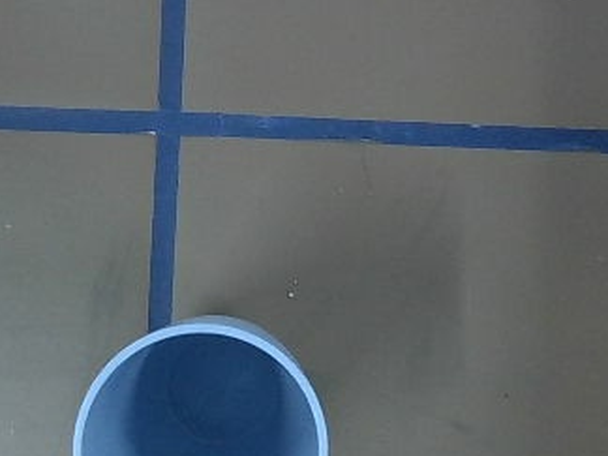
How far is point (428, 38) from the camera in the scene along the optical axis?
0.371m

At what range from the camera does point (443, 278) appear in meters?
0.372

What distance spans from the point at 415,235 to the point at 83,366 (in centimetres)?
15.2

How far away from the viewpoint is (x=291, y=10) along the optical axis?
14.53 inches

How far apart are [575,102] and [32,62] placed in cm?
22.9

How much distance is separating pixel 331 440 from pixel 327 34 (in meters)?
0.173

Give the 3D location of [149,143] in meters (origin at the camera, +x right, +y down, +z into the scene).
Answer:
(-0.065, -0.036, 0.369)

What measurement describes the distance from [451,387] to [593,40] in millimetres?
159

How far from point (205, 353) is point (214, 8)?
0.145 metres

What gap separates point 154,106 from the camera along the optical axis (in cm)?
36.8

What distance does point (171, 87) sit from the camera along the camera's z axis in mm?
368

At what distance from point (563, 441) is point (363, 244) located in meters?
0.121

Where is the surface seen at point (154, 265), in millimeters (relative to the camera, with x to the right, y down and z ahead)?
(-63, 16, 369)

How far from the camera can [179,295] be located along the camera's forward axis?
37.0 centimetres

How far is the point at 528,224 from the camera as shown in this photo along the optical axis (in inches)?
14.67

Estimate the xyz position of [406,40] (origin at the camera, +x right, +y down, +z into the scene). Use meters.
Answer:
(0.043, -0.079, 0.370)

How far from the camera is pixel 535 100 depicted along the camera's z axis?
37.2cm

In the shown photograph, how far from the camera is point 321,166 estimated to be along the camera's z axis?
370 mm
